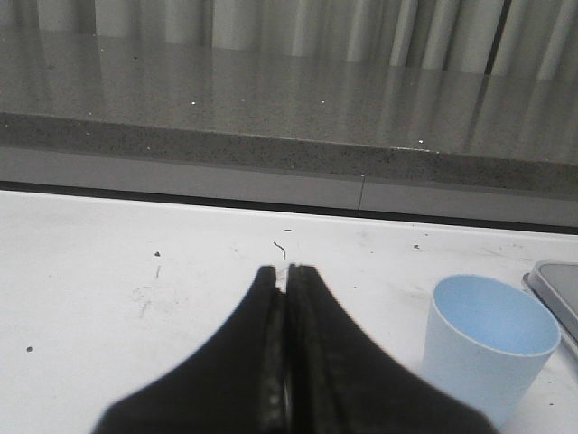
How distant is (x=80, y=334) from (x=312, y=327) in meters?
0.311

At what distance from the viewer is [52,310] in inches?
14.04

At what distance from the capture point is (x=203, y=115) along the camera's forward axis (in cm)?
55.8

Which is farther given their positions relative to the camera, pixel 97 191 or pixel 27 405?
pixel 97 191

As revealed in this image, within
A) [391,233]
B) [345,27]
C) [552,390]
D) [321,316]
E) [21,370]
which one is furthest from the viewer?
[345,27]

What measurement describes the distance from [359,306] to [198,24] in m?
0.916

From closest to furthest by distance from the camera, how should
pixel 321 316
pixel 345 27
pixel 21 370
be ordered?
pixel 321 316 < pixel 21 370 < pixel 345 27

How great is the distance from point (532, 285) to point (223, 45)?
0.911 m

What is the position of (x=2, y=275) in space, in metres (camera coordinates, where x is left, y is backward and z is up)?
(0.250, -0.389, -0.068)

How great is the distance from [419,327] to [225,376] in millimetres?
347

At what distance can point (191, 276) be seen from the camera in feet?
1.354

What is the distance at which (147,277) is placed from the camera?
0.406 m

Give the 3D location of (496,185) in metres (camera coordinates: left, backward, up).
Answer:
(-0.247, -0.532, 0.013)

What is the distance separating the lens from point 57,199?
517 mm

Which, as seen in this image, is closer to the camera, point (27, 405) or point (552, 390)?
point (27, 405)

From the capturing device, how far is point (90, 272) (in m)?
0.403

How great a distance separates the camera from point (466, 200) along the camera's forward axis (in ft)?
1.790

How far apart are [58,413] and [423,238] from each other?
39.4cm

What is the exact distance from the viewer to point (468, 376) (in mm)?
261

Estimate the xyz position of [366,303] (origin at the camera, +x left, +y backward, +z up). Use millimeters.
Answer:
(-69, -402, -96)

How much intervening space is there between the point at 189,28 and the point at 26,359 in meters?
0.935

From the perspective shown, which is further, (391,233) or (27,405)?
(391,233)

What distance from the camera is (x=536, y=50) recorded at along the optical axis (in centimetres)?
110.1
